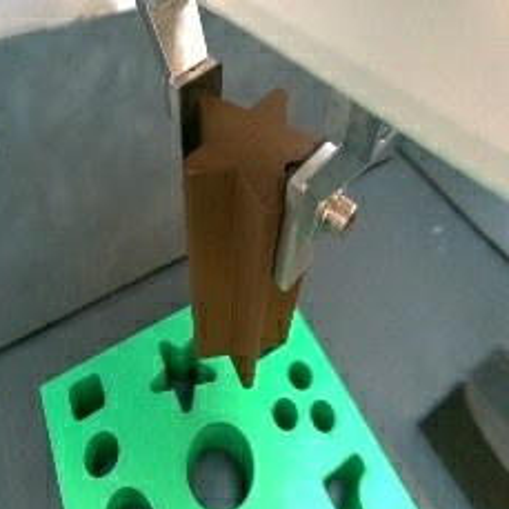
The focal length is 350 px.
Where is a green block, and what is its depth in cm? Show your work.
Pixel: (296, 436)
Edge pixels: (52, 438), (374, 438)
Apparent size = 374 - 52 = 322 px
Physical size ~ 25.6 cm
Distance = focal length * physical size / apparent size = 350 * 25.6 / 322 = 27.8 cm
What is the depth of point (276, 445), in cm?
27.5
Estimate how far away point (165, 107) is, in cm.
38.2
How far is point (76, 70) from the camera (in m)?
0.341
